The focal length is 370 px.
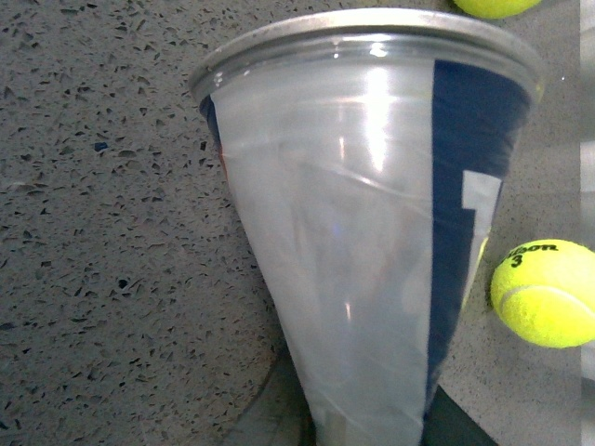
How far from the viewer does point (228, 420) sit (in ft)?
0.440

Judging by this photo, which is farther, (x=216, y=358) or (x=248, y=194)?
(x=216, y=358)

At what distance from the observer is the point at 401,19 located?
0.054 m

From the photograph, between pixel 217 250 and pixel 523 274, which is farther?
pixel 523 274

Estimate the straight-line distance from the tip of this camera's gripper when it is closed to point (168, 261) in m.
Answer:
0.055

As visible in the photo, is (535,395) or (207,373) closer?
(207,373)

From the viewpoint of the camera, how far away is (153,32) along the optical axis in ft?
0.386

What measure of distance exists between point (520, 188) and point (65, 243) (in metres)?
0.290

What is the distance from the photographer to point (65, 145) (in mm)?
104

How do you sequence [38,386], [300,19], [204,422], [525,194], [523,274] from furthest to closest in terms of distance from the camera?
[525,194] > [523,274] > [204,422] > [38,386] > [300,19]

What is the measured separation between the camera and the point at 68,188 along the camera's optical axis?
4.11 inches

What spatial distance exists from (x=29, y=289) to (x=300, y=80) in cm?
9.3

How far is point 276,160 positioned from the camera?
6.3 cm

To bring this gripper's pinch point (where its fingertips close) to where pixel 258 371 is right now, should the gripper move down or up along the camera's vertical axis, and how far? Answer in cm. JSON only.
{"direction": "down", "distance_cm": 3.3}

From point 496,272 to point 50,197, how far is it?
247 mm

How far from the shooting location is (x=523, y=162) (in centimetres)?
27.9

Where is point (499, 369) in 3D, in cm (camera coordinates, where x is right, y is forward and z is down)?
(14.2, 25.8, 10.0)

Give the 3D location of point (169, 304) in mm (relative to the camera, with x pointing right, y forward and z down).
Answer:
(-42, 122, 25)

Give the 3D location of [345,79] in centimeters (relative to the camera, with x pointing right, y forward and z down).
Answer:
(0.7, 5.8, -2.3)

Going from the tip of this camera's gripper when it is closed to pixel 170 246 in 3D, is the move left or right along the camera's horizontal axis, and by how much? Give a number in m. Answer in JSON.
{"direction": "left", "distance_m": 0.050}

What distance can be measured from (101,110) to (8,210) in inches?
1.47

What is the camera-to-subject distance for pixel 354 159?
0.192 ft

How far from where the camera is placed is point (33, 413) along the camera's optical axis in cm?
10.0

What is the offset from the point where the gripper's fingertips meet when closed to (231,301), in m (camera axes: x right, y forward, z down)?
(-0.032, 0.034, 0.004)

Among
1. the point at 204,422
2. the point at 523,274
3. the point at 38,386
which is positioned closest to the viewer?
the point at 38,386

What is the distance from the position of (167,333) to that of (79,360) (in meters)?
0.026

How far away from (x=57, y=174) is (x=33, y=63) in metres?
0.030
